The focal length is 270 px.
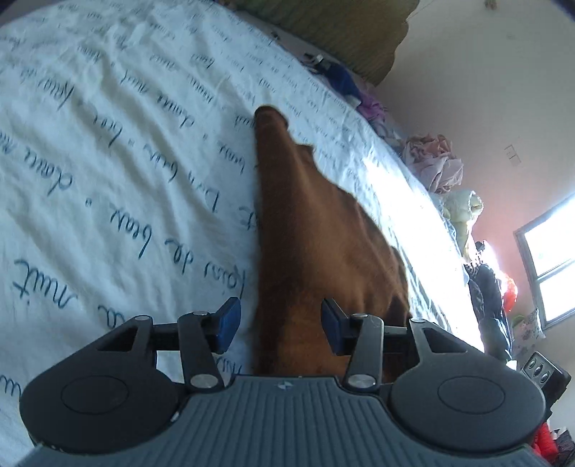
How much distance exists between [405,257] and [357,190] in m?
0.16

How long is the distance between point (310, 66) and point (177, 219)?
0.93m

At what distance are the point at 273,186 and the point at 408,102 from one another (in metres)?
2.21

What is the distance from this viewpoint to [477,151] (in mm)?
1660

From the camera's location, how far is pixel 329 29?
103.3cm

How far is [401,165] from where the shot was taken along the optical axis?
699mm

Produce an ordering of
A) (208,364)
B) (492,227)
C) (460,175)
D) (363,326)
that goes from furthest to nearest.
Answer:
(492,227) → (460,175) → (363,326) → (208,364)

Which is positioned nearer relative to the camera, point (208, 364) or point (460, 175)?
point (208, 364)

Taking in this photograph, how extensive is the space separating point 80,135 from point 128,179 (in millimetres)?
56

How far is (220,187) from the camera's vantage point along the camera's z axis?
9.18 inches

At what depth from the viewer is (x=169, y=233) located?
18.0cm

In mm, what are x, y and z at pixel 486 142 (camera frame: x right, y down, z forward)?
(1640, -788, 1588)

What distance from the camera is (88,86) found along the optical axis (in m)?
0.16

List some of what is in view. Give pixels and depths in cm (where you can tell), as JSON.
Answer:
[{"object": "bed", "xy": [119, 172], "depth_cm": 16.5}, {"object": "brown garment", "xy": [316, 244]}]

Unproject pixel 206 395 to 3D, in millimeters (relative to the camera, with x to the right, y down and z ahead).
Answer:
(-18, 37, 55)

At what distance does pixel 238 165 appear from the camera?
0.26 meters

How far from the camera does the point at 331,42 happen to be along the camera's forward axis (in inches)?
45.14

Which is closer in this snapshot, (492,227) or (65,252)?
(65,252)
